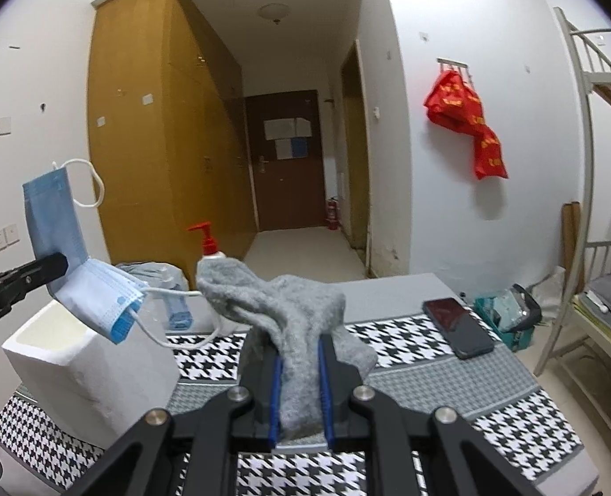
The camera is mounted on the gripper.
Looking through the camera, the spot at <448, 221> is about 134 centimeters away.
The distance from the spot at <468, 179> to the spot at <457, 282> is 62 centimeters.
The distance from the camera to the spot at <422, 223> is 135 centimeters.
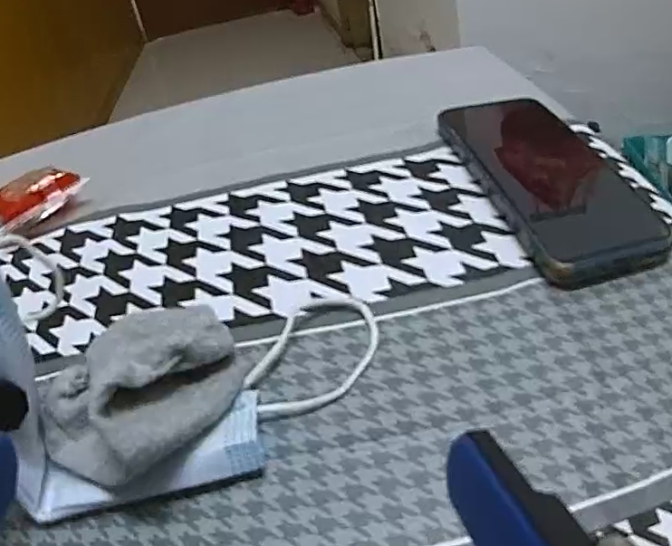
Looking through the camera, the spot at <360, 108> is about 40 centimeters away.
The distance from the spot at <360, 108> to the spot at <540, 261> is 21 centimeters.
The distance from the camera to the spot at <446, 60> is 45 centimeters.
